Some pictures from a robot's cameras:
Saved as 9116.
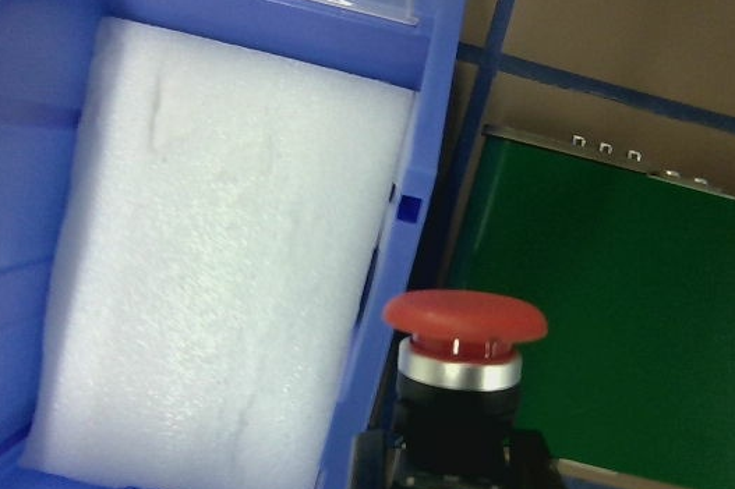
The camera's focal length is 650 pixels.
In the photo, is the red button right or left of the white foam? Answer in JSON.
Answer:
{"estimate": "right"}
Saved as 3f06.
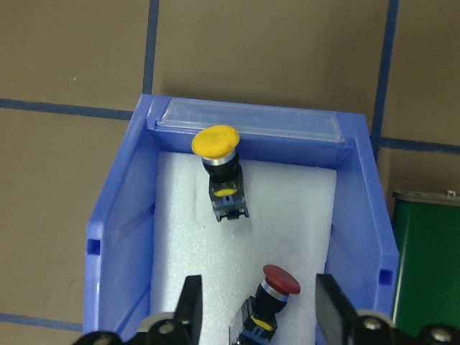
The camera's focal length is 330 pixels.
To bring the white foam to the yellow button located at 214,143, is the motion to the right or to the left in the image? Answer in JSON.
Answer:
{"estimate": "left"}
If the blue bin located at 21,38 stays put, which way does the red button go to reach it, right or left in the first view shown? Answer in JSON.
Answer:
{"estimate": "left"}
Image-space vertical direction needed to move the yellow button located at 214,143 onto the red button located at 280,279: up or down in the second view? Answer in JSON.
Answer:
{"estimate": "down"}
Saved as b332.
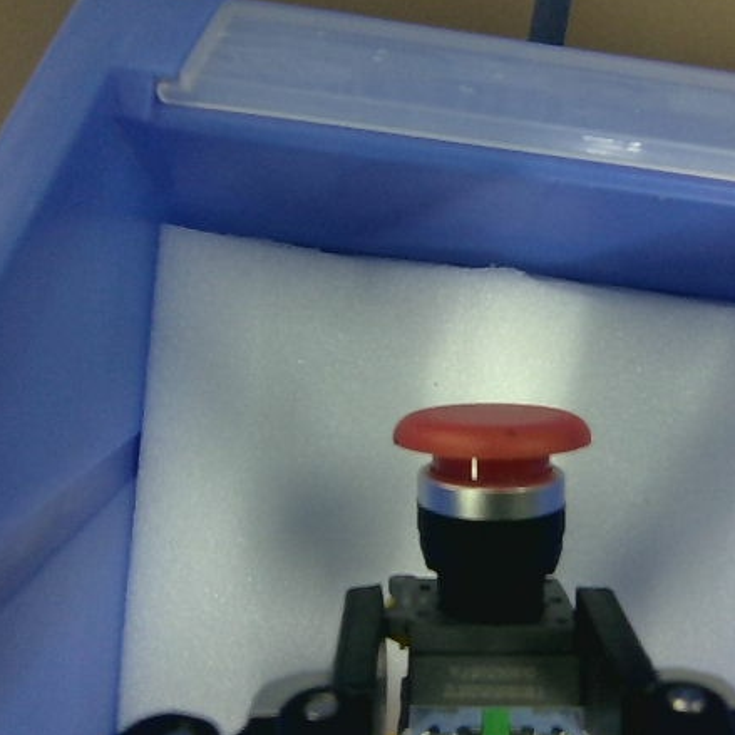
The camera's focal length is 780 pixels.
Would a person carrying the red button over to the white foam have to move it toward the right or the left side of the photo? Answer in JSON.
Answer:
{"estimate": "left"}
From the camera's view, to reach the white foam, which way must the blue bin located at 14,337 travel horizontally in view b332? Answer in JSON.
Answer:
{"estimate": "right"}
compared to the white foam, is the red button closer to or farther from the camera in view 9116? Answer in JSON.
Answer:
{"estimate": "closer"}
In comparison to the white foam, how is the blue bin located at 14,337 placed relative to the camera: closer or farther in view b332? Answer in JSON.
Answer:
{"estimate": "closer"}
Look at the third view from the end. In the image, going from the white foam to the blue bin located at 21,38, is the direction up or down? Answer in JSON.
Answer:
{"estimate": "up"}
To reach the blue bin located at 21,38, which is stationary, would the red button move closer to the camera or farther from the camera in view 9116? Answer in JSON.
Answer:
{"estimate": "farther"}
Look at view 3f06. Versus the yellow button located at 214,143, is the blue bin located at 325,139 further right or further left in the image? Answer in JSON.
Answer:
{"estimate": "right"}
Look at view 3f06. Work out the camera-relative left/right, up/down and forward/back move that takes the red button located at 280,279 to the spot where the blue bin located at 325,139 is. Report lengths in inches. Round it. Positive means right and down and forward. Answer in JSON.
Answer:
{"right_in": 1, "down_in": -5, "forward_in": -1}
